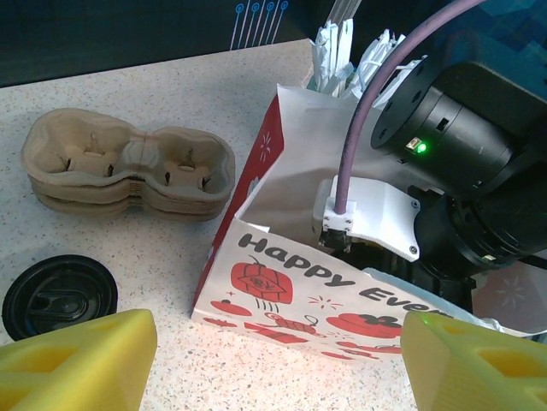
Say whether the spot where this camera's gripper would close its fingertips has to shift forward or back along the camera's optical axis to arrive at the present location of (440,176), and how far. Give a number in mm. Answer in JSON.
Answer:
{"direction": "forward", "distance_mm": 77}

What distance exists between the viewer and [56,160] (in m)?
0.354

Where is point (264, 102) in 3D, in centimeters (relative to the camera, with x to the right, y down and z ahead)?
(-1.7, -19.1, 62.0)

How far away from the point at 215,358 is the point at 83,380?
0.337 m

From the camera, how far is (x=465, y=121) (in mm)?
153

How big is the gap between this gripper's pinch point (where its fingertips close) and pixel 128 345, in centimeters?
3.9

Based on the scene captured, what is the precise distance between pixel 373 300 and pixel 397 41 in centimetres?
37.2

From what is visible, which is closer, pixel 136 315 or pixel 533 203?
pixel 136 315

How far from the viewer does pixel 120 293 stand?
1.222 ft

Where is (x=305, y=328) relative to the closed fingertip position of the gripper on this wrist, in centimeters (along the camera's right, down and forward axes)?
(2.7, 7.6, 20.4)

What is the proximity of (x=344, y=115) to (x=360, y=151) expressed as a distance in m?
0.030

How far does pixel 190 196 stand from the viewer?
0.360 metres

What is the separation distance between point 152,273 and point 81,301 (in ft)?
0.282

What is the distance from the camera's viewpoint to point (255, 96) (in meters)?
0.622

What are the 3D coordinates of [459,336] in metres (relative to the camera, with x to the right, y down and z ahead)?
(0.041, 0.029, 0.073)

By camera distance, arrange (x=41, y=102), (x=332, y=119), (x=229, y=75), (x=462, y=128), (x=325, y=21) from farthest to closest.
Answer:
(x=325, y=21)
(x=229, y=75)
(x=41, y=102)
(x=332, y=119)
(x=462, y=128)

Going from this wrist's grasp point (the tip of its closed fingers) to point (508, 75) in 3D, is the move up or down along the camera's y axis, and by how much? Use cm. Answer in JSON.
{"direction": "up", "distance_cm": 8.8}

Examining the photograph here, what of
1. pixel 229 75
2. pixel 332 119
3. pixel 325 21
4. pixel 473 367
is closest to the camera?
pixel 473 367

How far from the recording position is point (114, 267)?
38.4 cm

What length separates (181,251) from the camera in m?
0.421

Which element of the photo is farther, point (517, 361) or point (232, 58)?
point (232, 58)

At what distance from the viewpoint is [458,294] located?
22.8 cm

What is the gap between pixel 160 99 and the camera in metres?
0.543

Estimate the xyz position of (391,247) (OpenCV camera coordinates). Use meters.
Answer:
(0.077, 0.027, 0.217)

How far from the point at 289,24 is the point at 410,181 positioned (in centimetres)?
59.7

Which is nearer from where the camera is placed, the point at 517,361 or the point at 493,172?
the point at 517,361

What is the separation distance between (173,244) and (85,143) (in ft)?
0.514
